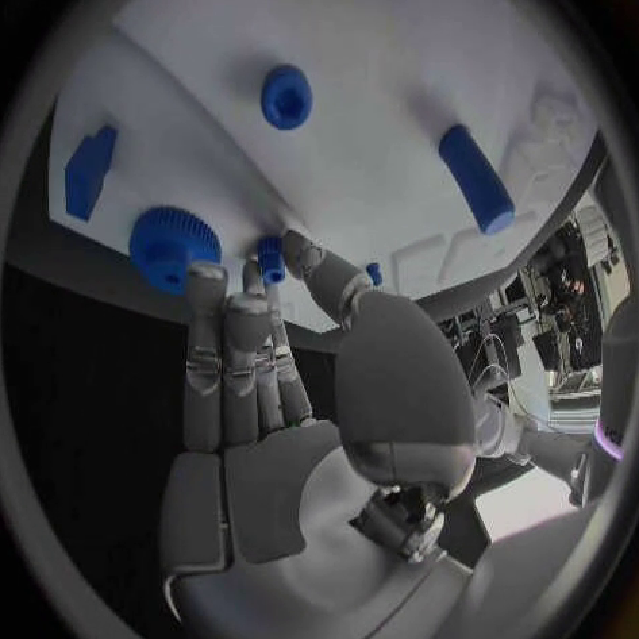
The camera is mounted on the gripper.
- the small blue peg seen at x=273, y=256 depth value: 10.9 cm
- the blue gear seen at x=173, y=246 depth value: 7.8 cm
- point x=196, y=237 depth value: 8.2 cm
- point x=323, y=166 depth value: 6.8 cm
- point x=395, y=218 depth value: 11.3 cm
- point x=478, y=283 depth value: 28.3 cm
